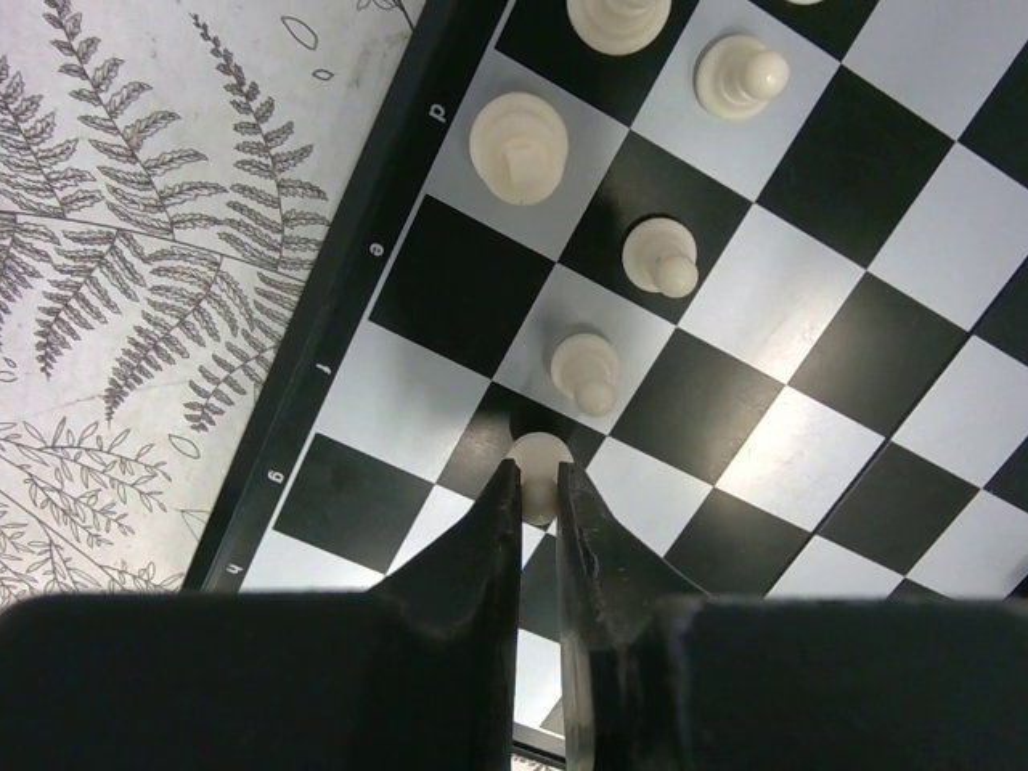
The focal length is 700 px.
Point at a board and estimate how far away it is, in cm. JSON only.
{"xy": [921, 381], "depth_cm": 16.8}
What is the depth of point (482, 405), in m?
0.17
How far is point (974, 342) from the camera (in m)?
0.17
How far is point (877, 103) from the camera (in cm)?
14.3
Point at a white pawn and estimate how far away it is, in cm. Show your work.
Location: (660, 244)
Edges: (660, 217), (660, 291)
Span in pixels = 291 - 217 = 74 px
Actual span ~ 1.5 cm
Depth = focal length * actual span / span in pixels = 700 * 1.5 / 74 = 14.2 cm
